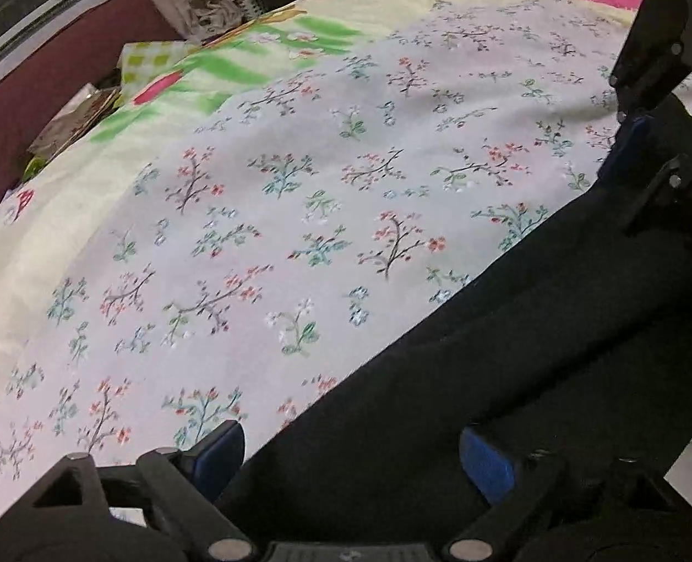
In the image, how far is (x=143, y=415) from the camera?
0.715 feet

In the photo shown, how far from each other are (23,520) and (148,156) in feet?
1.239

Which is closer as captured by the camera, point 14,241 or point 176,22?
point 14,241

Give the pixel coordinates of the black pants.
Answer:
(539, 347)

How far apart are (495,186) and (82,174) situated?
408mm

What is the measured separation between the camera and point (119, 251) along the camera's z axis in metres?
0.311

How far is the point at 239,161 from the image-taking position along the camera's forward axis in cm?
32.9

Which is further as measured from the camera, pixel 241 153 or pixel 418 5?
pixel 418 5

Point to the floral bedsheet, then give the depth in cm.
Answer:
(291, 197), 30.5 cm

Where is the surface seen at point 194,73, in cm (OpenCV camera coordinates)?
(-19.7, -28.0, 46.6)

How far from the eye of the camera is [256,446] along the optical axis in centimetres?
18.8

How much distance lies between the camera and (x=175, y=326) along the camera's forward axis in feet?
0.836

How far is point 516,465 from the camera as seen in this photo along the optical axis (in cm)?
9.0

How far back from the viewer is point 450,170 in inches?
11.19

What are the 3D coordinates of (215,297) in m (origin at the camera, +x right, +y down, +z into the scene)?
(-0.086, 0.010, 0.262)

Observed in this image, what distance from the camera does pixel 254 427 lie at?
0.196 m

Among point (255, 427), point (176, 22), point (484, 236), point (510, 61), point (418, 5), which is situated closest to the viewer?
point (255, 427)

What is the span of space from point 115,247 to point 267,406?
0.702 ft

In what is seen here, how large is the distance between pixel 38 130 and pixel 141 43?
1.654 ft
